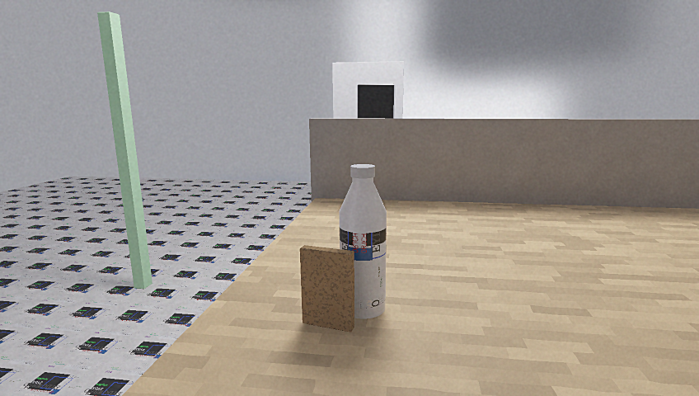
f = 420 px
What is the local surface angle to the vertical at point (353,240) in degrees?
0°
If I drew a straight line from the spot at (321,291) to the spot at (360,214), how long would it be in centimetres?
10.5 centimetres
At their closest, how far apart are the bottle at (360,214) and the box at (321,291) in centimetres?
2.2 centimetres
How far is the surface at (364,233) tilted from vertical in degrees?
1°
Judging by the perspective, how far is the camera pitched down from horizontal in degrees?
13°
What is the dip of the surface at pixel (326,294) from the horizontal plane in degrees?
90°
